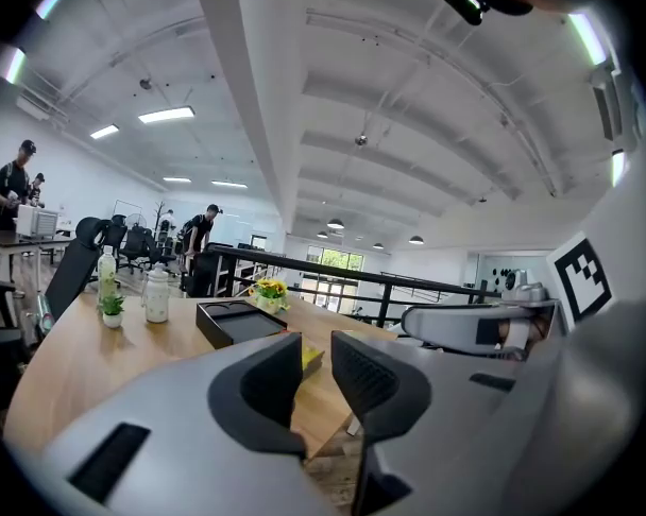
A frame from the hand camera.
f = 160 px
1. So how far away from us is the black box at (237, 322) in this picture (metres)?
The camera is 0.446 m from the black box at (237, 322).
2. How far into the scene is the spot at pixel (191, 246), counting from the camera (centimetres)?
It's about 200.5 cm away.
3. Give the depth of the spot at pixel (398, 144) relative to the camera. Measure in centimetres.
I'd estimate 265.2 cm.
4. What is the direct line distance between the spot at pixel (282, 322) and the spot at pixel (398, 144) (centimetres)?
Close to 368.0 cm.
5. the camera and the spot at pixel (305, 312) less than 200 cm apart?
Yes
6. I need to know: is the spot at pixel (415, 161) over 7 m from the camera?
No
